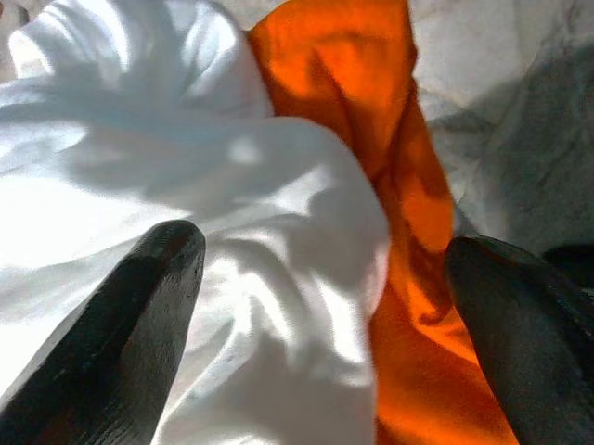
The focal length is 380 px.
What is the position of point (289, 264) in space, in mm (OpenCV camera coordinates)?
(-3, 14, 124)

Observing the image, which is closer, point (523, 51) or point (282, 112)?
point (282, 112)

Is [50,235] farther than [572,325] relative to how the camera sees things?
Yes

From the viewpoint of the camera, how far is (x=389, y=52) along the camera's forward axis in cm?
13.8

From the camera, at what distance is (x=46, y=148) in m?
0.12

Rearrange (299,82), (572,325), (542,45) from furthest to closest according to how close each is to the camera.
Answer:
(542,45) → (299,82) → (572,325)

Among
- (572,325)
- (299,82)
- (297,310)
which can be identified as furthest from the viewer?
(299,82)

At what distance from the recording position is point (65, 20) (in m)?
0.16

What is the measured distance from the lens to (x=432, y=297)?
0.12 metres

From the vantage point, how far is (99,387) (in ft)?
0.18

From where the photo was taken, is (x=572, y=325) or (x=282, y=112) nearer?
(x=572, y=325)

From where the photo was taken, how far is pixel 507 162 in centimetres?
63.0

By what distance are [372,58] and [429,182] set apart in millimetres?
51

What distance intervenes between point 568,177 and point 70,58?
69.6cm

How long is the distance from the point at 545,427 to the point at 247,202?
0.10 m

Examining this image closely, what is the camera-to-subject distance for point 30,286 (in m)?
0.12

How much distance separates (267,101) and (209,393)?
0.12m

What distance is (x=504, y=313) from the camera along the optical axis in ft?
0.25

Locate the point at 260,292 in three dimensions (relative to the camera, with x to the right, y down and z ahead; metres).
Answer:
(-0.012, 0.022, 0.115)

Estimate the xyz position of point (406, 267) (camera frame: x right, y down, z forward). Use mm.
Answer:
(38, 16, 131)

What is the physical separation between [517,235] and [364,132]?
605 mm

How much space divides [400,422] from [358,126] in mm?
106

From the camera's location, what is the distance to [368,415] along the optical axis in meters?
0.12
